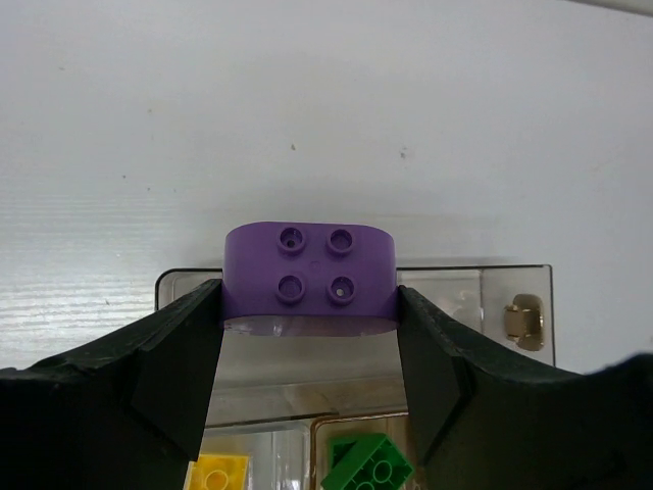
From the camera's view, to sweep the yellow lego located at x=216, y=472 away from the gripper, do you sweep to the left?
yes

Someone says the green brick located at x=365, y=461 is farther from the camera than the small purple brick located at x=296, y=278. Are they right?
yes

With view-space z negative in front of the camera, would the yellow lego located at x=216, y=472 or the small purple brick located at x=296, y=278 have a z of smaller magnitude? Answer the small purple brick located at x=296, y=278 or the yellow lego located at x=216, y=472.
the small purple brick

To decrease the gap between the yellow lego located at x=216, y=472 and the green brick located at x=365, y=461 by moving only the yellow lego located at x=216, y=472, do I sweep it right or left in the image?
right

